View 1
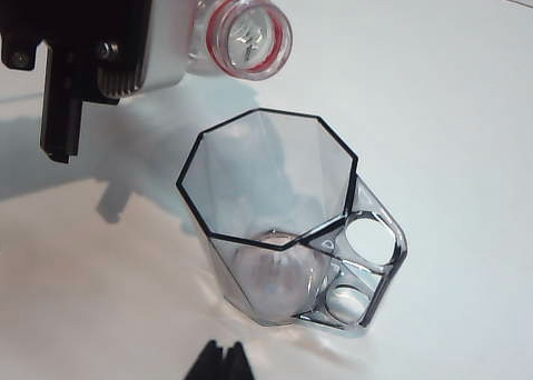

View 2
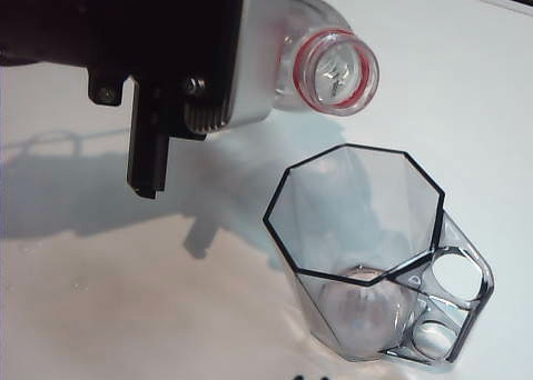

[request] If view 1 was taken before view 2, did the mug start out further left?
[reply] Yes
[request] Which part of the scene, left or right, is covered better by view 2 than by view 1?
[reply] Left
